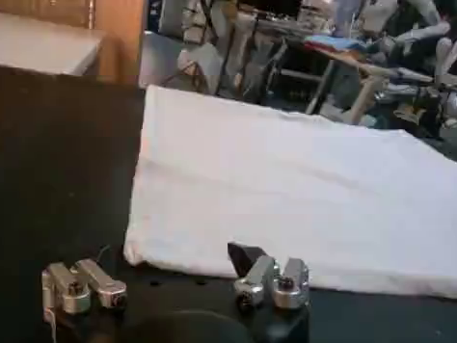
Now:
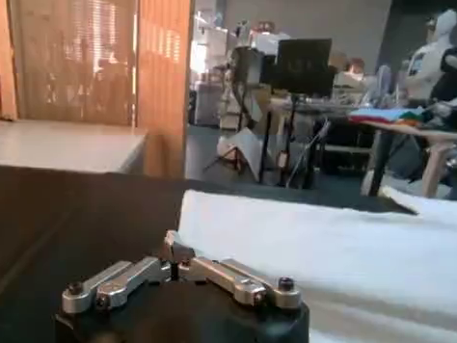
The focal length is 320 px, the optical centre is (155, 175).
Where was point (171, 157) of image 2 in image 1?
[126, 67]
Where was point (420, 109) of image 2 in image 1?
[369, 41]
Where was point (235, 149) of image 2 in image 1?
[195, 65]
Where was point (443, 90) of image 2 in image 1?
[395, 24]
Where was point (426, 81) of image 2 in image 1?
[382, 12]
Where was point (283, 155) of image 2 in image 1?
[239, 75]
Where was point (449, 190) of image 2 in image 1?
[374, 120]
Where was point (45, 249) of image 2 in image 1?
[2, 135]
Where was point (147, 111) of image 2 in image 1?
[106, 12]
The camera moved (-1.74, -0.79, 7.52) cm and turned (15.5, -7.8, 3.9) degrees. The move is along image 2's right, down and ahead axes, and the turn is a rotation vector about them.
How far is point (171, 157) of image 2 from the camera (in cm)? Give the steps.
In image 1: (126, 67)
Lens distortion: small
Corrected for the turn = (126, 67) rotated by (-15.5, 7.8, -3.9) degrees = (166, 158)
Shift in x = 166 - 171 = -5 px, too small to triangulate
Depth by eye ≈ 110.1 cm
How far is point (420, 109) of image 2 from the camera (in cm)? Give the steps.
In image 1: (369, 41)
Lens distortion: small
Corrected for the turn = (369, 41) rotated by (-15.5, 7.8, -3.9) degrees = (410, 111)
Shift in x = 410 - 420 = -10 px
Pixels from centre = 410 - 155 = 255 px
Depth = (focal length · move right - pixels from centre · move ahead) / shift = (320 · (-1.74) - 255 · 7.52) / (-10) = (-556.8 - 1917.6) / (-10) = -2474.4 / (-10) = 247.4 cm
